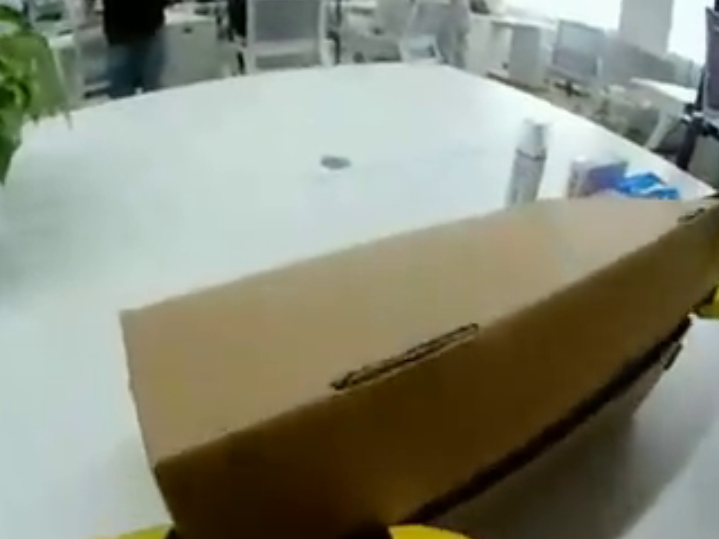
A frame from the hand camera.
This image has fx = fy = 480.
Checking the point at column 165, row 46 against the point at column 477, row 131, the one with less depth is the point at column 477, row 131.
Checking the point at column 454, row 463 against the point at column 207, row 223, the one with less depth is the point at column 454, row 463.
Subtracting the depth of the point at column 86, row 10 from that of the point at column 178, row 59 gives 18.1 inches.
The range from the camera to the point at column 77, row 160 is 23.9 inches.
